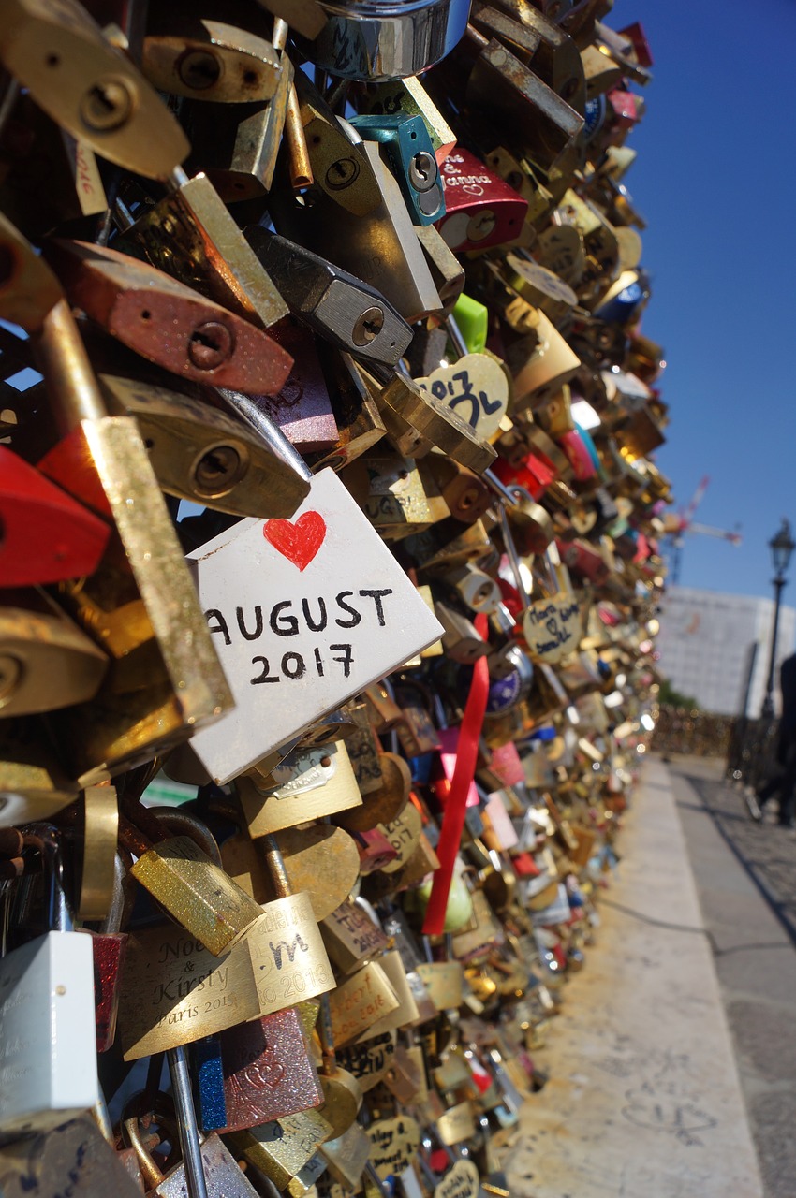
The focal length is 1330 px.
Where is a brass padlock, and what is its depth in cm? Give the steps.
Location: (171, 311)
Endpoints: (47, 253), (282, 382)
Span in the image = sqrt((282 - 47)^2 + (382 - 253)^2) = 268 px
Physical span: about 5.2 cm
Distance from the camera = focal length * physical span / span in the image = 1330 * 5.2 / 268 = 25.8 cm
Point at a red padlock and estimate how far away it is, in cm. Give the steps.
Location: (478, 205)
Endpoints: (450, 153), (497, 244)
Span in the image = sqrt((497 - 450)^2 + (244 - 153)^2) = 102 px
Physical span: about 3.2 cm
Distance from the camera = focal length * physical span / span in the image = 1330 * 3.2 / 102 = 41.7 cm
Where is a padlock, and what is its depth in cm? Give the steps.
Location: (302, 620)
Endpoints: (221, 781), (358, 508)
Span in the image = sqrt((358 - 221)^2 + (781 - 508)^2) = 305 px
Physical span: about 7.5 cm
Distance from the camera = focal length * physical span / span in the image = 1330 * 7.5 / 305 = 32.7 cm
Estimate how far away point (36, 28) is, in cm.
22.4
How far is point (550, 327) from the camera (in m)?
0.51
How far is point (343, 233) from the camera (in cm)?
35.5
